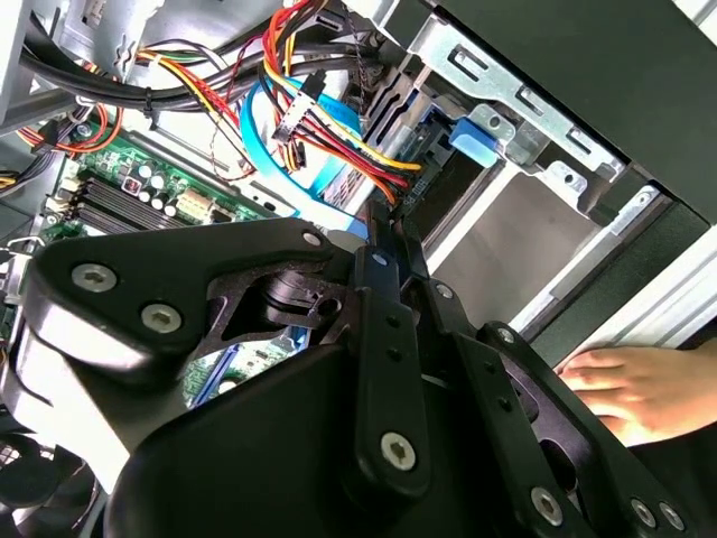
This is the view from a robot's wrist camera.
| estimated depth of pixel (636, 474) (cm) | 9.0 |
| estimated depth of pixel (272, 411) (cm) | 7.0 |
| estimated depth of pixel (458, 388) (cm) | 9.2 |
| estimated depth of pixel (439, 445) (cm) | 7.8 |
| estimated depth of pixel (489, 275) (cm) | 24.8 |
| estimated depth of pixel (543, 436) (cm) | 10.5 |
